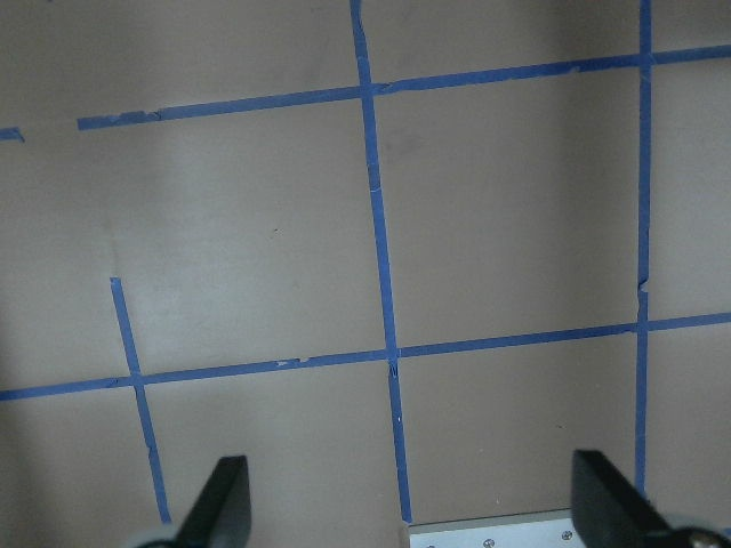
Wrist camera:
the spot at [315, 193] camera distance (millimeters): 470
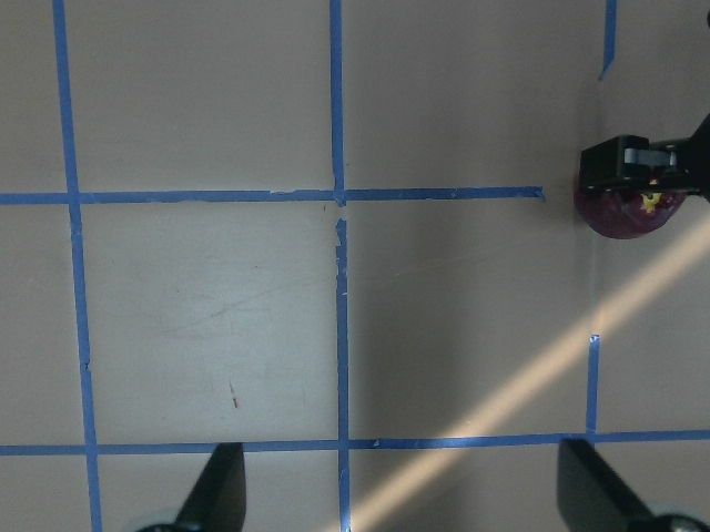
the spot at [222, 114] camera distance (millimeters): 457
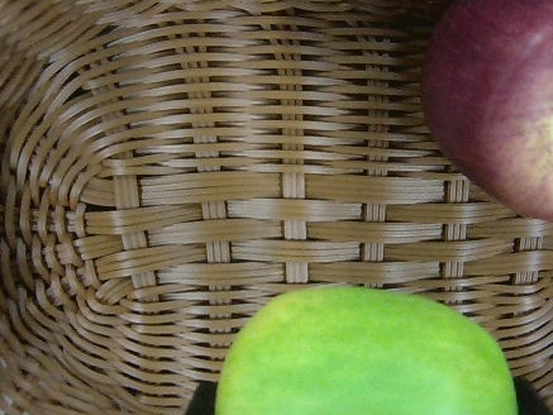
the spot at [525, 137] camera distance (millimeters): 162
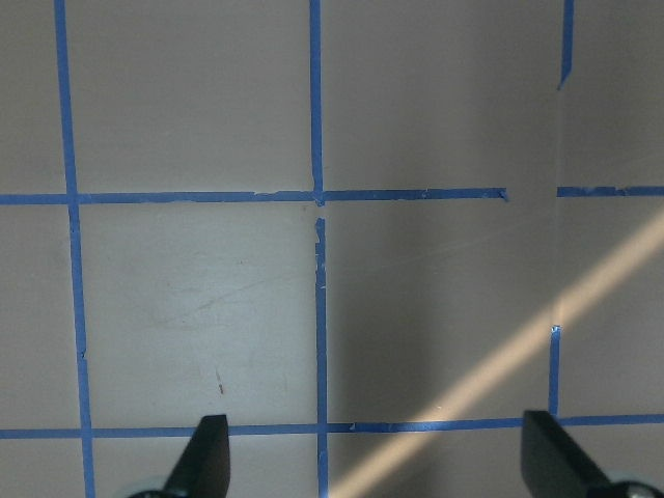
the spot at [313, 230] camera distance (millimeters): 477
